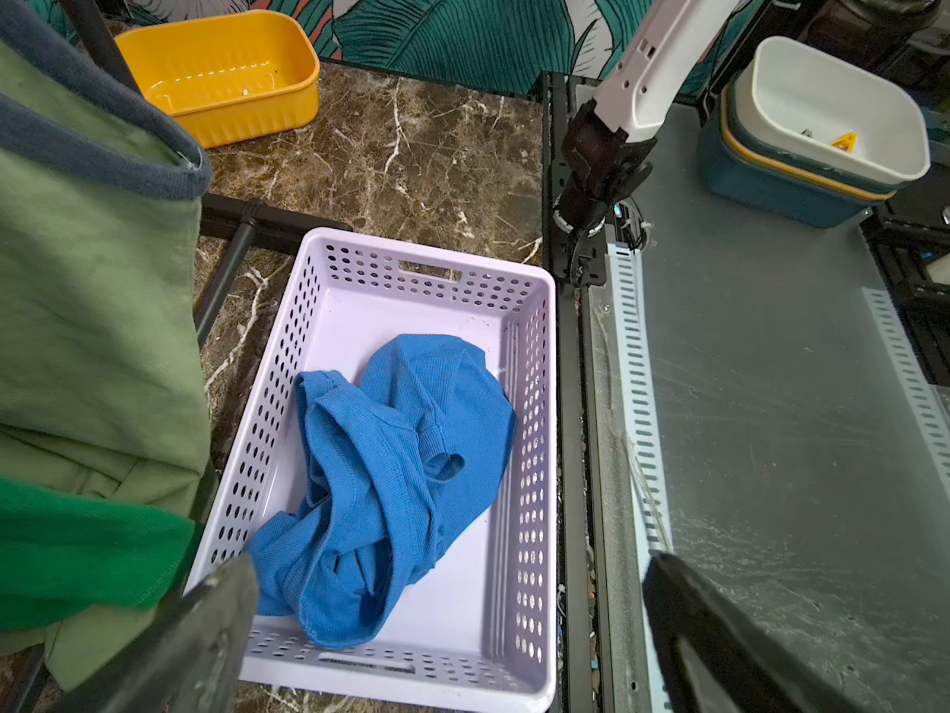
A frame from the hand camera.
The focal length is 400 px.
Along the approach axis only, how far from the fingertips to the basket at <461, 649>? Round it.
13 cm

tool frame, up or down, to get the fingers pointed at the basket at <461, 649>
Down

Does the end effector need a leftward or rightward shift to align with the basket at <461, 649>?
Right

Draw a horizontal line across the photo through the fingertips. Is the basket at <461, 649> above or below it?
Below

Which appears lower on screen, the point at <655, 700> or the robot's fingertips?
The point at <655, 700>

